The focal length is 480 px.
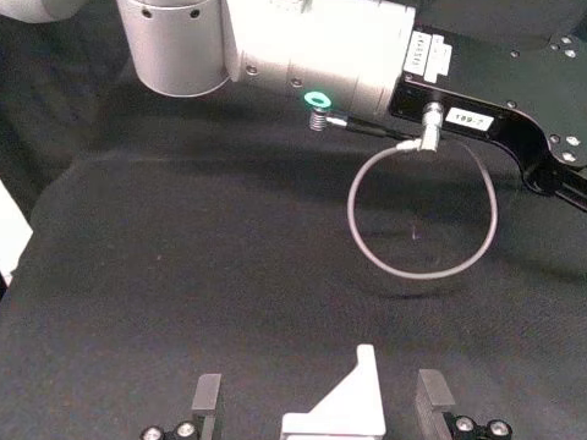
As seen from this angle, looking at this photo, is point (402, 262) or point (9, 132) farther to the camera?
point (9, 132)

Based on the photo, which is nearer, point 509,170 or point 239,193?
point 239,193

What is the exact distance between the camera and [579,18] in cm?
72.0

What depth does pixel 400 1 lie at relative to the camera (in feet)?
2.26

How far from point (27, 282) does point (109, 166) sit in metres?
0.11

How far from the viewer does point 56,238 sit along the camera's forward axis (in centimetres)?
29.1

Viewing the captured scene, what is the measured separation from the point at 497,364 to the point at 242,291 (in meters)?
0.14

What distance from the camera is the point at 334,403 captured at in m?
0.19

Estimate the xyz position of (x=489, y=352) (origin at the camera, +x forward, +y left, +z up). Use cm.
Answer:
(25.6, -10.4, -7.0)

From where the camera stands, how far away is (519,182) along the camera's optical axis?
0.38m

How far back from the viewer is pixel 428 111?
224mm

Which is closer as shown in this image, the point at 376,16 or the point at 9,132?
the point at 376,16

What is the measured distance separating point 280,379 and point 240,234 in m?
0.11

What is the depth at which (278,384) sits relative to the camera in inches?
9.13

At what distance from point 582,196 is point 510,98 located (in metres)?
0.06

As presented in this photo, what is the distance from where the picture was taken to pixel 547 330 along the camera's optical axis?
271mm

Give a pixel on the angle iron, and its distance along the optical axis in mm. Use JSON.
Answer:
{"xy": [334, 427], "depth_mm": 183}

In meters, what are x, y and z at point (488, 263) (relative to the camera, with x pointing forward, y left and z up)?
(0.308, -0.124, -0.028)
